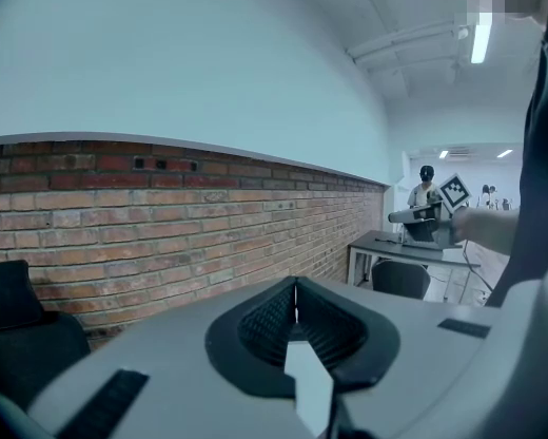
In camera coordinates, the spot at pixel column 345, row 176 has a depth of 136.7 cm.
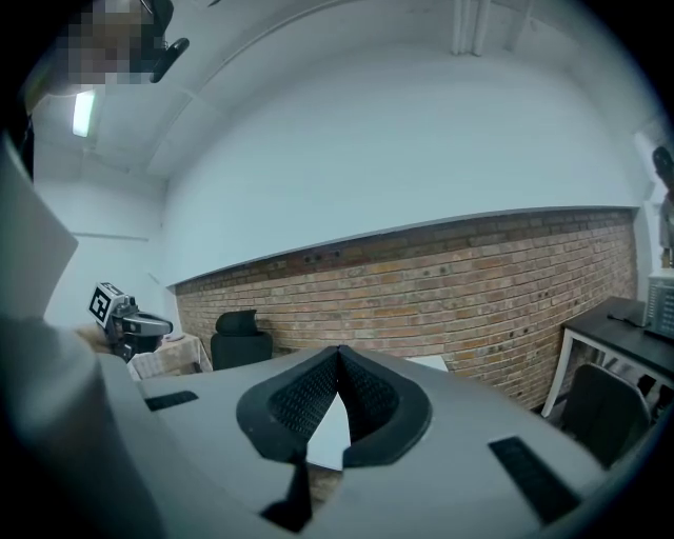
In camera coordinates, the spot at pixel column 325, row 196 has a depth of 76.3 cm.
